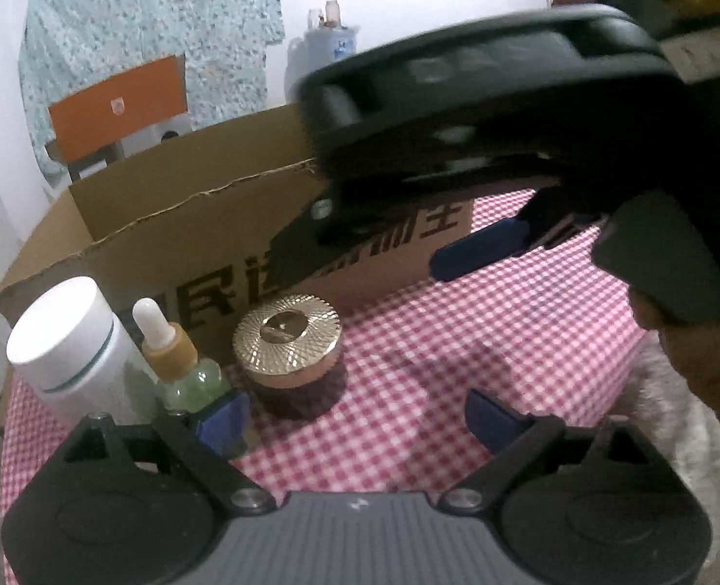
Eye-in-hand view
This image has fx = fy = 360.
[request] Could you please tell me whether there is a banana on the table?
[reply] No, there isn't.
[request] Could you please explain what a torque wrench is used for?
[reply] It is used to tighten a bolt or nut to a specific torque.
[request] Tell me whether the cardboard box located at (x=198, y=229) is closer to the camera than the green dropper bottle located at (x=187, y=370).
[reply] no
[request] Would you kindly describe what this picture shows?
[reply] A black gripper is held over a table with a red-and-white checked cloth, where a white jar, a dropper bottle and a gold-lidded jar stand in front of an open cardboard box.
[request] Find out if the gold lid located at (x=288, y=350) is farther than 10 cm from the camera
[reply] yes
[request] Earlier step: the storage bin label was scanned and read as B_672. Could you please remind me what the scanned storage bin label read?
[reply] B_672
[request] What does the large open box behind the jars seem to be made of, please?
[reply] It seems to be made of brown corrugated cardboard.
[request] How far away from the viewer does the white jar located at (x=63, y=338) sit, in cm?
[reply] It's 9.5 cm away.
